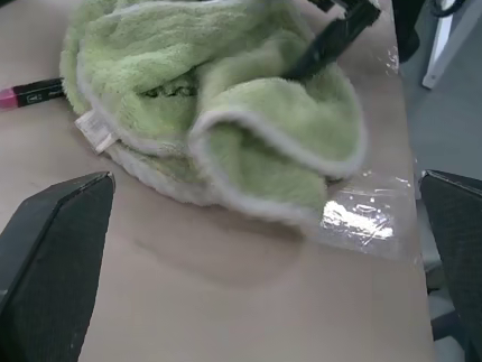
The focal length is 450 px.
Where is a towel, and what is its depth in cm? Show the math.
Pixel: (177, 74)
Edge pixels: (62, 54), (363, 118)
Apparent size = √((363 − 62)² + (118 − 54)²) = 308 px
Physical size ≈ 17.9 cm
Distance from the camera = focal length × physical size / apparent size = 450 × 17.9 / 308 = 26.2 cm
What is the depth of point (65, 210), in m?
0.075
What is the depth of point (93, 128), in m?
0.235
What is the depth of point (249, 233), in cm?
21.5
